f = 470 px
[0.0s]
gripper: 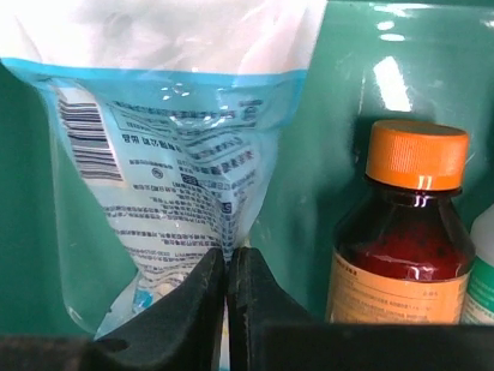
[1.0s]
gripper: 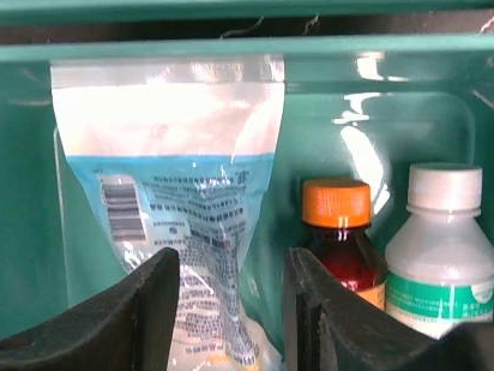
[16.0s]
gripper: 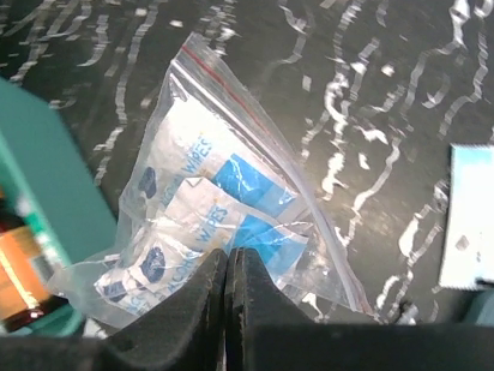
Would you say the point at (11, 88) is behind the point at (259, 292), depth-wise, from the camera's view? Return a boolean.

true

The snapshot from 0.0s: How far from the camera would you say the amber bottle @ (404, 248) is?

Estimated at 13.6 cm.

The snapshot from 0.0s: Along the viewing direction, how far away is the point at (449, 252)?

Somewhere near 13.6 cm.

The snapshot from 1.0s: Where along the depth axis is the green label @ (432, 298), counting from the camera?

It's 18.5 cm away.

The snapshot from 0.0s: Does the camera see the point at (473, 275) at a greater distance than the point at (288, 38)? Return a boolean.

true

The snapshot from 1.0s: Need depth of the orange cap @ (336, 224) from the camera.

19.0 cm or so.

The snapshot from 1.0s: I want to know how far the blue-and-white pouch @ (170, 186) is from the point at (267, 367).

I get 9.7 cm.

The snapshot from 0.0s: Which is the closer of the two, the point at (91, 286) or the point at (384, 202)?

That would be the point at (384, 202).

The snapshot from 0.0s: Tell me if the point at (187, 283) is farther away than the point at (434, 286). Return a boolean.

false

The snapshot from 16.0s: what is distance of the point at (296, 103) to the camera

I'd say 33.9 cm.

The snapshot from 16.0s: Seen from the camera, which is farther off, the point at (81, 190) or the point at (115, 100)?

The point at (115, 100), it's more distant.

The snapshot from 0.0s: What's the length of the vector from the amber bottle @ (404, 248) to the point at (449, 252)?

My estimate is 1.4 cm.

